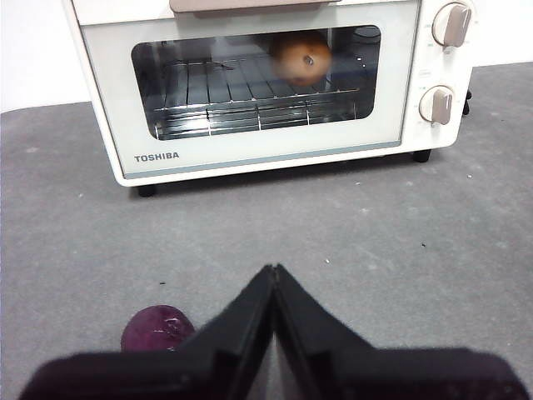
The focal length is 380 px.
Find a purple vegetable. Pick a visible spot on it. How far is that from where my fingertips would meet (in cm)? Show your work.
Where the fingertips would meet: pixel (275, 291), depth: about 12.3 cm
Purple vegetable: pixel (160, 327), depth: about 21.3 cm
Ahead = object depth - fingertip depth = 21.3 - 12.3 = 9.0 cm
Right of the fingertips: about -6.4 cm
Down from the fingertips: about 4.1 cm
Total distance = sqrt(ahead^2 + right^2 + down^2) = sqrt(9.0^2 + (-6.4)^2 + 4.1^2) = 11.8 cm
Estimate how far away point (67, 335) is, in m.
0.263
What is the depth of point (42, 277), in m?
0.313
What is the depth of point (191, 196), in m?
0.410
